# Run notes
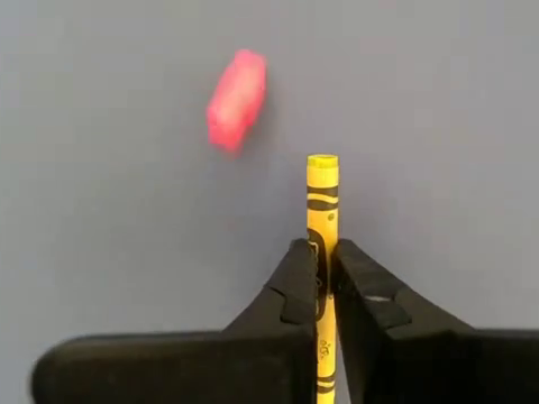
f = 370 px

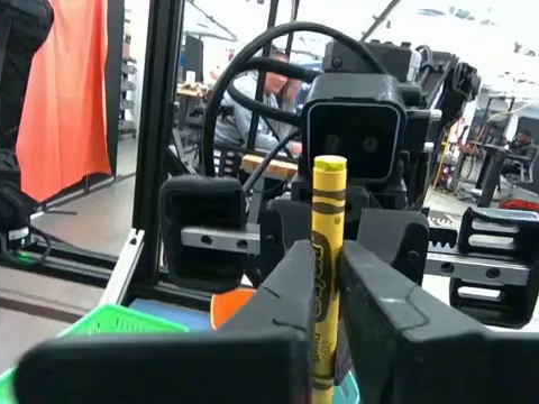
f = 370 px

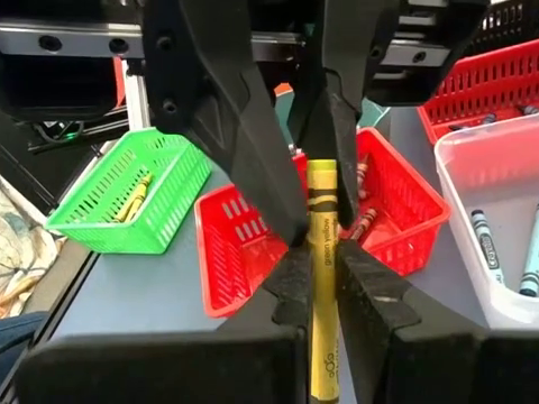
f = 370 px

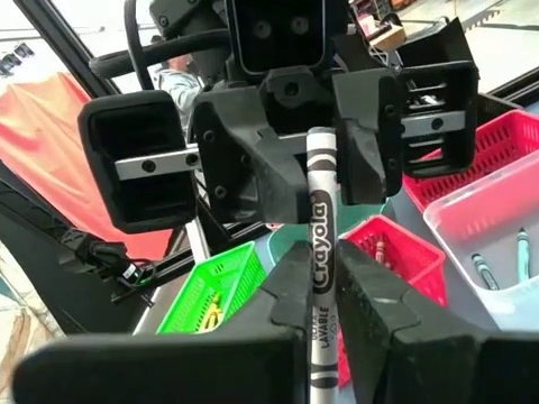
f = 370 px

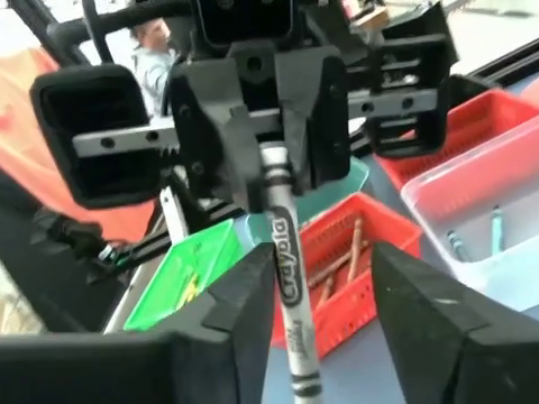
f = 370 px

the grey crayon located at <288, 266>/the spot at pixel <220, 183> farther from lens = the spot at pixel <220, 183>
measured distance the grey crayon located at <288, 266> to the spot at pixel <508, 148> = 30.3 cm
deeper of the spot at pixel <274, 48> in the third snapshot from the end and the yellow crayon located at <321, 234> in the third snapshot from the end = the spot at pixel <274, 48> in the third snapshot from the end
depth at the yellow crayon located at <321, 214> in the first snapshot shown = 9.9 cm
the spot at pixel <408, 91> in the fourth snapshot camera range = 16.7 cm
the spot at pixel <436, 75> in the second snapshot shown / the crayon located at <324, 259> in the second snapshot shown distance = 36.9 cm
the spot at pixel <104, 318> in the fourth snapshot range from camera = 228.1 cm
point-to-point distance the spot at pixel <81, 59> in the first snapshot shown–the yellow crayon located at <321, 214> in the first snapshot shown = 9.7 cm
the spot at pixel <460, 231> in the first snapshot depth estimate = 12.7 cm
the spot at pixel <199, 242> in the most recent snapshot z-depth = 52.8 cm
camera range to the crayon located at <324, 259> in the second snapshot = 10.1 cm
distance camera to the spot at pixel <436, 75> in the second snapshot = 39.1 cm
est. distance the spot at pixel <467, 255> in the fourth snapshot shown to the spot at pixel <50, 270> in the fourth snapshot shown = 229.1 cm
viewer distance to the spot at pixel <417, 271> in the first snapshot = 12.8 cm
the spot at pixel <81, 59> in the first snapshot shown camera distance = 12.6 cm
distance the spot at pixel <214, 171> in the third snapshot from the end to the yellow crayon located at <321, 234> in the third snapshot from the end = 32.8 cm
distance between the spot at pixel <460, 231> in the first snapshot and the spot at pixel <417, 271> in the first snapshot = 2.1 cm
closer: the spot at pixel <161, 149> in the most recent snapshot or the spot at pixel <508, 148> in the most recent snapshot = the spot at pixel <161, 149> in the most recent snapshot
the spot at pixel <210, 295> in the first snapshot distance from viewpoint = 12.9 cm
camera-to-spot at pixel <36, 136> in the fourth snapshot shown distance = 265.4 cm
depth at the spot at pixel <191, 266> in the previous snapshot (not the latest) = 69.5 cm
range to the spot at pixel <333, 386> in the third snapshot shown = 9.7 cm
